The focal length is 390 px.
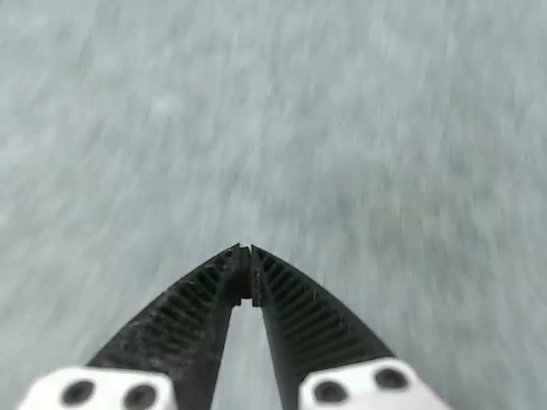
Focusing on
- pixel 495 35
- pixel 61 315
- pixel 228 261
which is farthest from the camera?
pixel 495 35

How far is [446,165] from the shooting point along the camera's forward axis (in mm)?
219

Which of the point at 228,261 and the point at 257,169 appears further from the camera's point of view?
the point at 257,169

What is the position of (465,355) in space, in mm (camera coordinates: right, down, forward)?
(102, 80, 201)

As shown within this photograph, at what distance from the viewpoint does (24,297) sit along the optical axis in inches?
7.37

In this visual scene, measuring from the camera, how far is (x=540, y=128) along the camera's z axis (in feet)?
0.747

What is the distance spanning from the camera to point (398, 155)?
218 mm

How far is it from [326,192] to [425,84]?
8.9 cm

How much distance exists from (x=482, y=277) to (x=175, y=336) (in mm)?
181

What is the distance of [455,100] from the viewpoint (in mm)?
227

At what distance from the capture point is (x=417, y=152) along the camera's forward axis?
219mm

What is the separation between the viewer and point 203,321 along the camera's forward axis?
0.317 feet

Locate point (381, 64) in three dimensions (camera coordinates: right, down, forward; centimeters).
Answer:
(6.6, -7.9, 22.7)

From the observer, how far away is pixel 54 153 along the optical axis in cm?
20.2

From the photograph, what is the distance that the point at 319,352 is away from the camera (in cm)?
8.7

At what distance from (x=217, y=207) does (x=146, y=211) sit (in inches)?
1.42

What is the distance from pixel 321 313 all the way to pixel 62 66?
0.195m

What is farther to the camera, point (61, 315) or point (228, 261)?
point (61, 315)

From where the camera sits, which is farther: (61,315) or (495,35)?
(495,35)

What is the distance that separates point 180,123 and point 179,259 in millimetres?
73

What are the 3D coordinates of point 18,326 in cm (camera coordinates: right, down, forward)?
(-11.9, 6.0, 18.5)

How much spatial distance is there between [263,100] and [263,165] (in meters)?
0.037

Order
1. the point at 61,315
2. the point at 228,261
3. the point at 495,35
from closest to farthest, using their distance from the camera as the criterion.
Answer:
1. the point at 228,261
2. the point at 61,315
3. the point at 495,35
